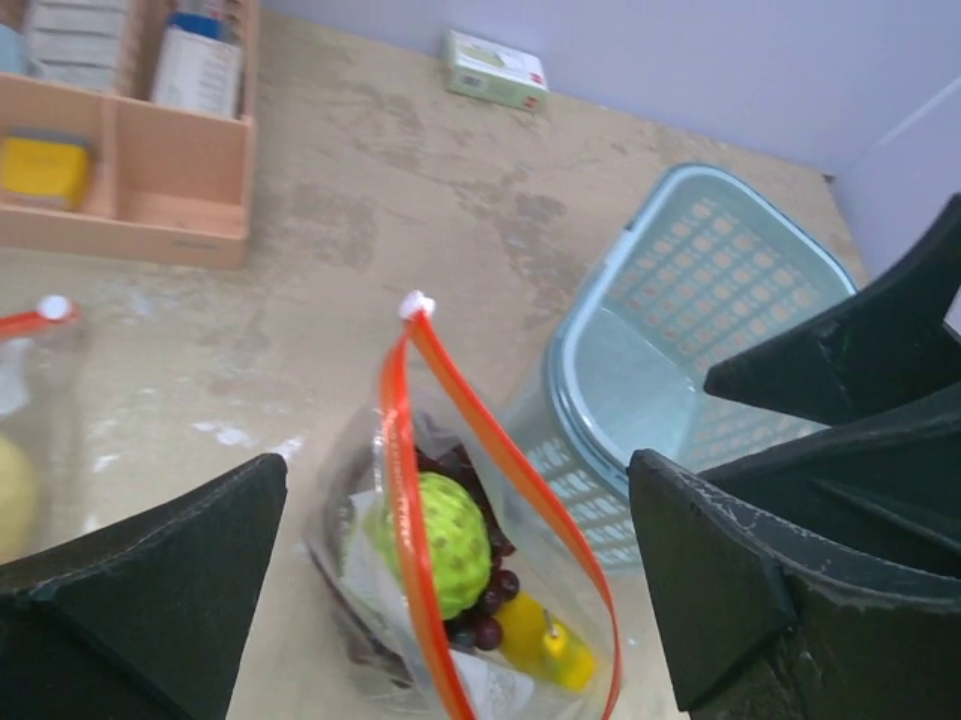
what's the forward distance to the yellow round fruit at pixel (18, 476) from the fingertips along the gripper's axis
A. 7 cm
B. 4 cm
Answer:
A. 7 cm
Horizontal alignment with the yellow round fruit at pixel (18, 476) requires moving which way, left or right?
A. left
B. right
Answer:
A. left
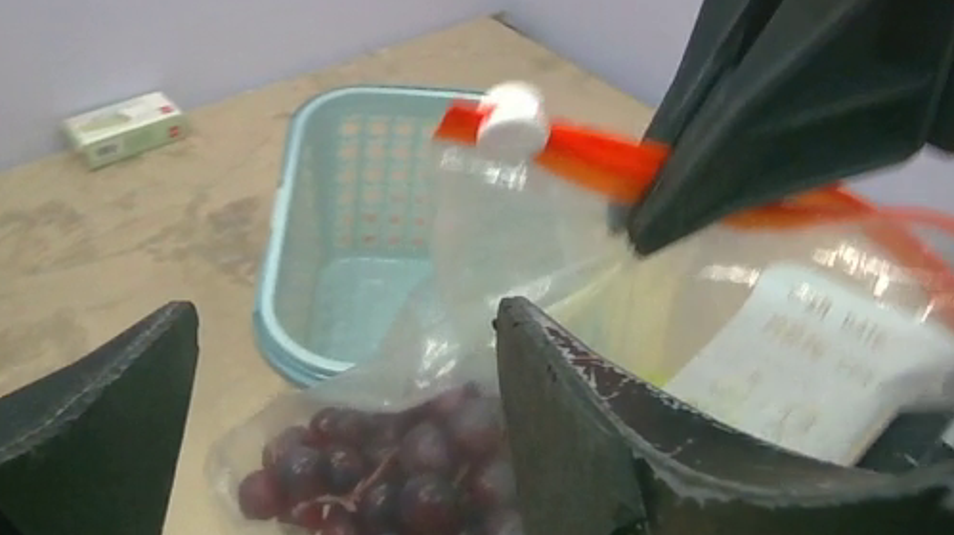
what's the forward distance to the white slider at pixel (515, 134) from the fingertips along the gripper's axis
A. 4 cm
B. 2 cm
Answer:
A. 4 cm
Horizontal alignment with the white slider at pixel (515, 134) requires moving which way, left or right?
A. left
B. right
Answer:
B. right
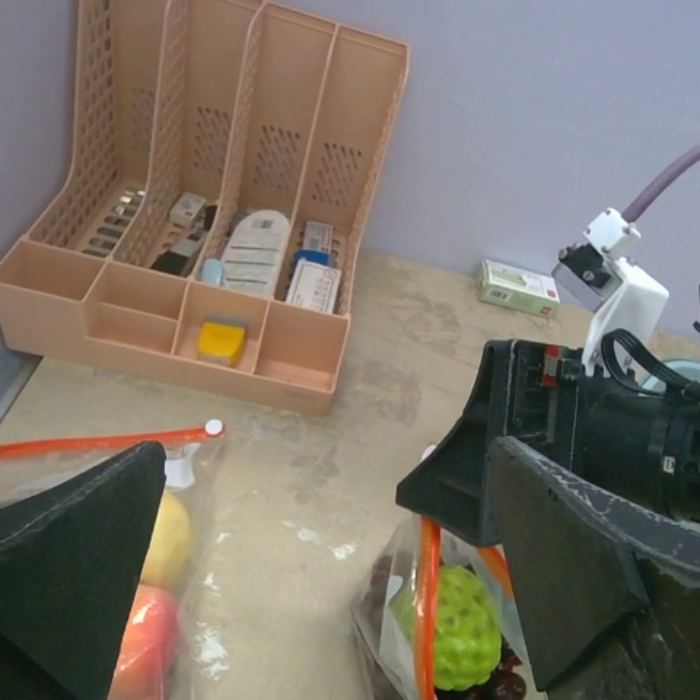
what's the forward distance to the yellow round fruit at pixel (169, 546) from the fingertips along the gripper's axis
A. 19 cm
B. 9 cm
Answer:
B. 9 cm
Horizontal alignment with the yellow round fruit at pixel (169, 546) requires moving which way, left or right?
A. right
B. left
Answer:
B. left
